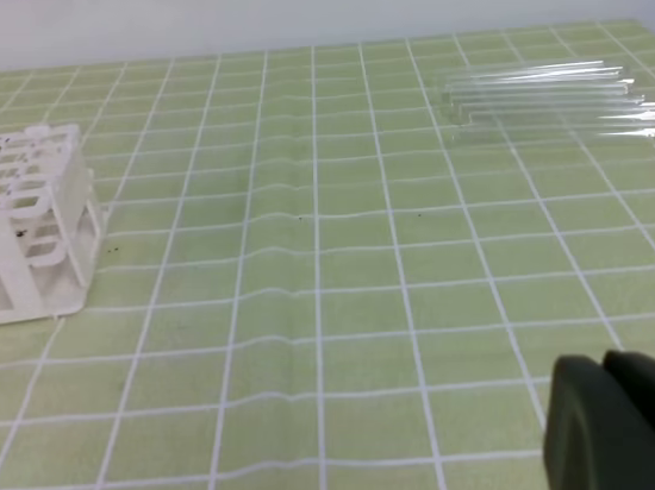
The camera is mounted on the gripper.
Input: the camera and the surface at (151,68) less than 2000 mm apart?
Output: Yes
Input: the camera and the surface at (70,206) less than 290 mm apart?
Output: No
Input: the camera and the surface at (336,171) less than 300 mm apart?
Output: No
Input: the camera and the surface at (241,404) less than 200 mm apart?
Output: No
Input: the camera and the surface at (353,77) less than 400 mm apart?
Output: No
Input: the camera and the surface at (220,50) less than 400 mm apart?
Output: No
